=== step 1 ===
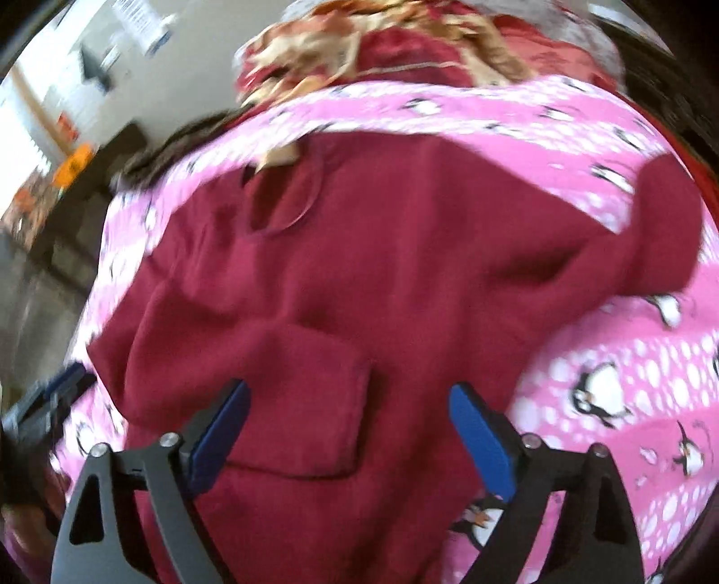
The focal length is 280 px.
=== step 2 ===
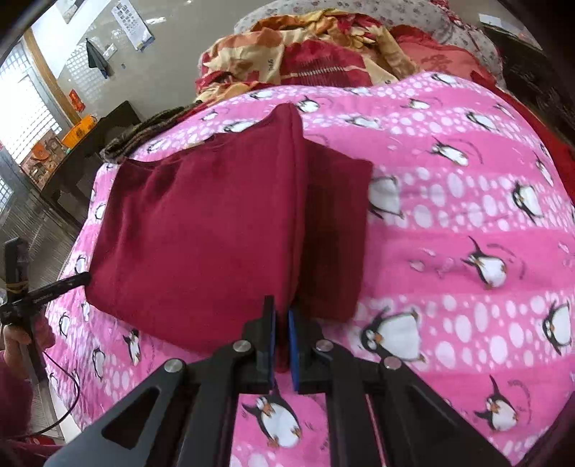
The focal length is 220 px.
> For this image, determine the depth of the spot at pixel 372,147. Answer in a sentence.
Seen from the camera, the spot at pixel 372,147 lies at a depth of 209 millimetres.
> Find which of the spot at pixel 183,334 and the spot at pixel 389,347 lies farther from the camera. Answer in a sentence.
Comparing how far the spot at pixel 183,334 and the spot at pixel 389,347 are from the camera, the farther is the spot at pixel 183,334.
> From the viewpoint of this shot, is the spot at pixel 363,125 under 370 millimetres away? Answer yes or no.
Yes.
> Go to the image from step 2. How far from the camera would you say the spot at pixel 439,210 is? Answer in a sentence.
The spot at pixel 439,210 is at a depth of 170 millimetres.
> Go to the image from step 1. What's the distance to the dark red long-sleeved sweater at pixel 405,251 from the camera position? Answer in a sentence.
Measured from the camera, the dark red long-sleeved sweater at pixel 405,251 is 167 millimetres away.
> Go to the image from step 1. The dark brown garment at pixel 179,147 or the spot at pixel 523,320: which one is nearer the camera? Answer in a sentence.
The dark brown garment at pixel 179,147 and the spot at pixel 523,320 differ in depth, and the closer of them is the spot at pixel 523,320.
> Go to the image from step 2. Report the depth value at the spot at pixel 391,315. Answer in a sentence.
The range from the camera to the spot at pixel 391,315 is 150 millimetres.
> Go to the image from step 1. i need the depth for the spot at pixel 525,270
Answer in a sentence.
The spot at pixel 525,270 lies at roughly 150 millimetres from the camera.
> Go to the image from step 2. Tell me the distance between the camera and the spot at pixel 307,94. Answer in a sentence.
The spot at pixel 307,94 is at a depth of 331 millimetres.
